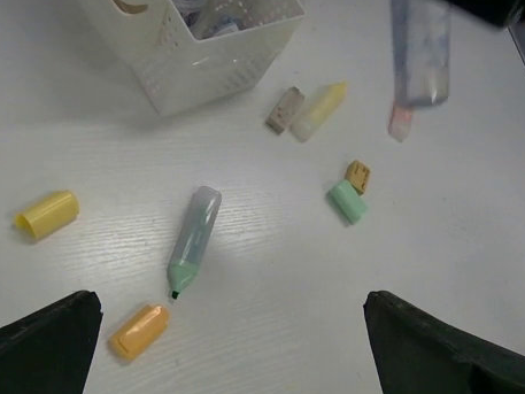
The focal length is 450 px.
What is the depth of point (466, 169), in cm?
57.3
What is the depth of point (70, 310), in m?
0.13
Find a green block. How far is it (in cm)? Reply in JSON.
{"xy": [344, 194], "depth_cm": 45.2}
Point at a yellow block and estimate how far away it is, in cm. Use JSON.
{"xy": [143, 330], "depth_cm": 33.2}
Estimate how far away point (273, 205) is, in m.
0.43
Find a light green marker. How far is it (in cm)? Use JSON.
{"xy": [183, 269], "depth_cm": 36.3}
